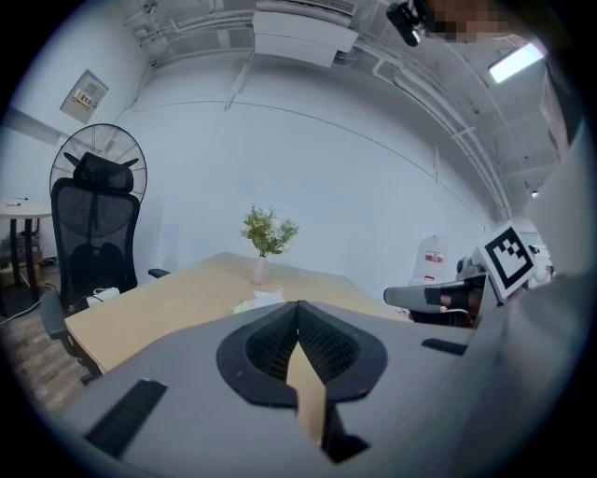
Estimate, in the real 3D scene, the distance from the surface at 317,217 to the surface at 278,143. Give it in millimeters. A rough figure will do. Format: JSON
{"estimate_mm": 712}

I'd like the distance from the camera to the surface at 317,217. Give it in millimeters. A rough figure will do. Format: JSON
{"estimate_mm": 1105}

Tell me if the surface at 278,143 is beyond 400 mm from the camera. Format: JSON
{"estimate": true}

How distant is the surface at 383,269 from the surface at 250,243? Give it in millimeters. A rough figure will do. Format: JSON
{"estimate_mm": 1230}

How far is the surface at 313,210 from where the picture was taken? Give it in millimeters. A rough figure will do. Format: JSON
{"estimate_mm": 1100}

